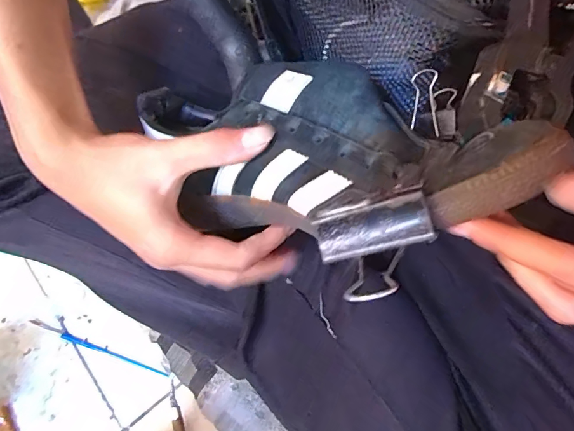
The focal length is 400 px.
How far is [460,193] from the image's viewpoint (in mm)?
171

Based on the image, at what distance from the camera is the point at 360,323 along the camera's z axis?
0.265 metres

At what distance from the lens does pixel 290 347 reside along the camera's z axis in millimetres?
287

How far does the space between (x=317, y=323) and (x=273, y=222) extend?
0.077 m

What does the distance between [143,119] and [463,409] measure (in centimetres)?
27.9

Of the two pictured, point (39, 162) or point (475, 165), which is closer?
point (475, 165)

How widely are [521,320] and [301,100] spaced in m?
0.181

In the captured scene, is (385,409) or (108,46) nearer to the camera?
(385,409)

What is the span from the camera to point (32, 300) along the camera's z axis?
428mm

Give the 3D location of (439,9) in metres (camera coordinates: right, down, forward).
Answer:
(0.089, -0.121, 0.236)

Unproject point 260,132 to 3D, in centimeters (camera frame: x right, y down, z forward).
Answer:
(-1.5, -4.7, 22.5)

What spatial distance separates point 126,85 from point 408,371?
12.14 inches

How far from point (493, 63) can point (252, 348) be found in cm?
24.6

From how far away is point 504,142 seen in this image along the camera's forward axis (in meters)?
0.170

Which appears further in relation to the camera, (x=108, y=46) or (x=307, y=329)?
(x=108, y=46)

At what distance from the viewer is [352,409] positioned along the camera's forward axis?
24.4cm

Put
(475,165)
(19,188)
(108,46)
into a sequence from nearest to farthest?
(475,165)
(19,188)
(108,46)

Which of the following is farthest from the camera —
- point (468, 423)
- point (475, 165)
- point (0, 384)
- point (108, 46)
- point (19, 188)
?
point (0, 384)

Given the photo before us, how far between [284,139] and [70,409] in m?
0.350

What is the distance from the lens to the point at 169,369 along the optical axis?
1.244ft

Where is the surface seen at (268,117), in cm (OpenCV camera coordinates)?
(-1.1, -5.8, 23.6)

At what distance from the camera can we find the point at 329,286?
0.288 metres

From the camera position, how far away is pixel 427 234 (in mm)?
170
